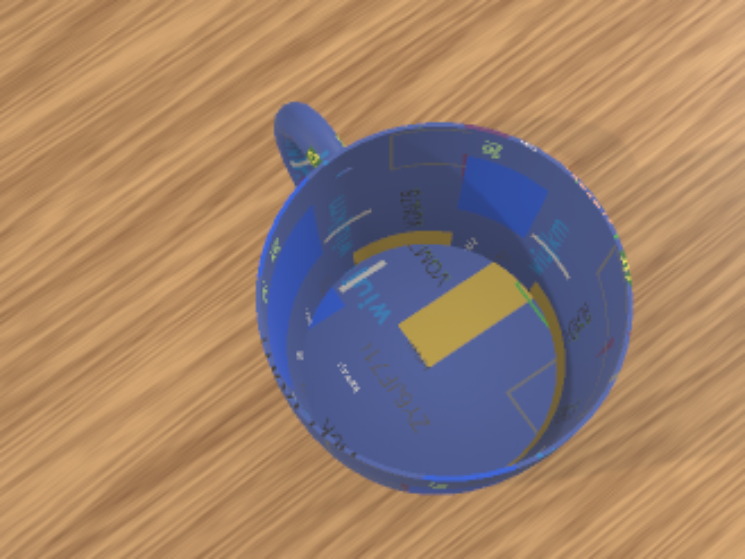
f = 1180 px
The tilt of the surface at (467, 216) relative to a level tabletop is 82°.
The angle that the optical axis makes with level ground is 71°.
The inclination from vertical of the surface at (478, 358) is 90°.
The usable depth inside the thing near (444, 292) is 6.6 cm.
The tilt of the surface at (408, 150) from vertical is 3°.
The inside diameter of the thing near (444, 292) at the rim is 8.8 cm.
